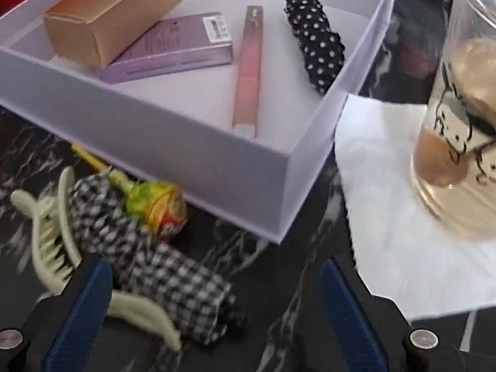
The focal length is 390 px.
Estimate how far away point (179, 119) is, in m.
0.151
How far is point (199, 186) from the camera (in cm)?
18.0
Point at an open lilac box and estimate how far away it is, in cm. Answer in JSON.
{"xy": [187, 160], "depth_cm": 17.0}
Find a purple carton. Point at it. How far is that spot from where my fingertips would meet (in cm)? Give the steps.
Where the fingertips would meet: at (219, 263), depth ~ 12.9 cm
Purple carton: at (171, 48), depth ~ 24.8 cm
Forward = object depth - fingertip depth = 24.8 - 12.9 = 11.9 cm
Right of the fingertips ~ -3.0 cm
Down from the fingertips ~ -10.5 cm
Total distance = sqrt(forward**2 + right**2 + down**2) = sqrt(11.9**2 + (-3.0)**2 + (-10.5)**2) = 16.2 cm
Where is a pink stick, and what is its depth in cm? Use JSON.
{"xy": [248, 67], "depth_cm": 23.5}
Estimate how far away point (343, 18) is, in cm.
29.5
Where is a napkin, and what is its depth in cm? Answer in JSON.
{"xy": [455, 262], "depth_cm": 15.6}
